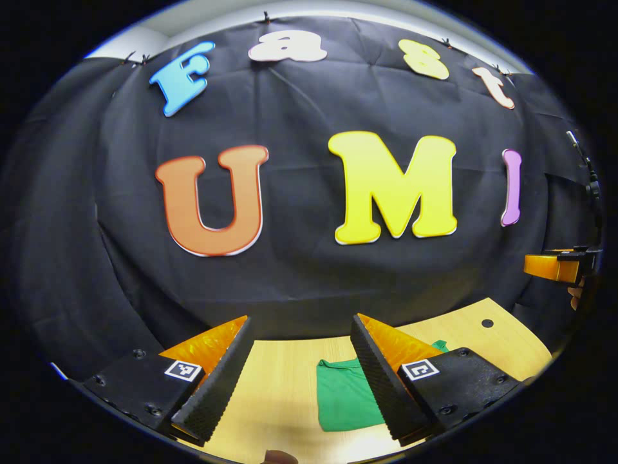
[request] camera to pixel <208, 361> distance pls
Roughly is fine. Answer in a sentence.
[reply] Pixel <208, 361> lies at roughly 7 cm from the camera.
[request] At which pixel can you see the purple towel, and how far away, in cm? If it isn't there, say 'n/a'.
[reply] n/a
[request] What's the z-distance of pixel <261, 303> from the camera? Roughly is fine. Answer in a sentence.
[reply] The image puts pixel <261, 303> at a depth of 53 cm.
[request] Find a pale wooden bench. Give the pixel, then the depth in cm. If it isn't there, say 'n/a'.
[reply] <282, 386>, 38 cm
